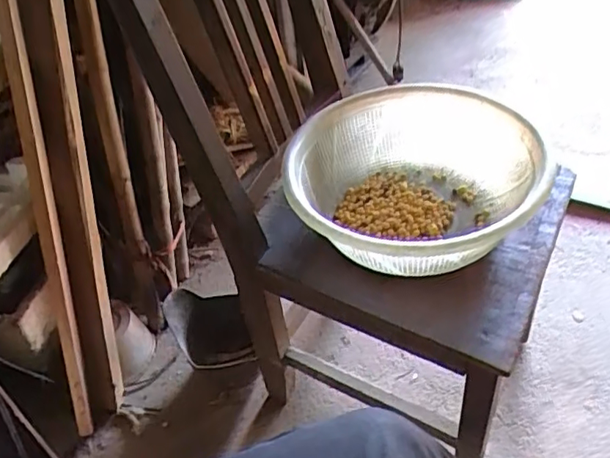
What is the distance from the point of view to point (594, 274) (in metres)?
1.017

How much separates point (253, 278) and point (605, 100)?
45.89 inches

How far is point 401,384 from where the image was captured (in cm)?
90.9

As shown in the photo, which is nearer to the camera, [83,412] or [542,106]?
[83,412]

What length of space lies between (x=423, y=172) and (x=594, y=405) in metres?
0.442

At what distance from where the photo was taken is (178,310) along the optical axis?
0.893 m

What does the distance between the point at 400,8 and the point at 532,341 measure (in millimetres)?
893

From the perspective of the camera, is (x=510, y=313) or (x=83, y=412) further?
(x=83, y=412)

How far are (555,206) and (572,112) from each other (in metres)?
0.839

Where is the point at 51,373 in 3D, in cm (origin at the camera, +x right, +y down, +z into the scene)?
(-40.6, 23.2, 91.7)

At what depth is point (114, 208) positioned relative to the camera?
38.17 inches

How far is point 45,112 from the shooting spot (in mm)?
816

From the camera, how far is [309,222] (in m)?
0.572

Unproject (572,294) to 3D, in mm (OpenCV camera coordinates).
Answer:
(463, 113, 987)

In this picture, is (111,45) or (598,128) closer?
(111,45)

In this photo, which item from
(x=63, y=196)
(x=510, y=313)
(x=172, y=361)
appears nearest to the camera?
(x=510, y=313)

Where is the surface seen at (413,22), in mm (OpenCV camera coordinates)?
(280, -530, 1470)

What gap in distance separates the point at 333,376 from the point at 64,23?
62.7 centimetres

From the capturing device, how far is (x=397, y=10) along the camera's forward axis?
141.8cm

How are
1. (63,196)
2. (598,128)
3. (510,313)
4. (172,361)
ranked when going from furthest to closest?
(598,128), (172,361), (63,196), (510,313)

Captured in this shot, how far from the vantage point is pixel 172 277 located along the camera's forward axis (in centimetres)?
102.1

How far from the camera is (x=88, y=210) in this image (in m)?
0.888

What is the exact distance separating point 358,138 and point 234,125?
0.471 meters
